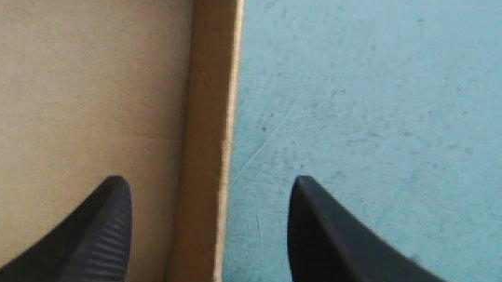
Query: You're trying to reach the box near (74, 12). Move left or right?
Result: Left!
Query: What's the distance from my viewpoint to the box near (74, 12)? Report lengths in cm.
Result: 25 centimetres from the camera.
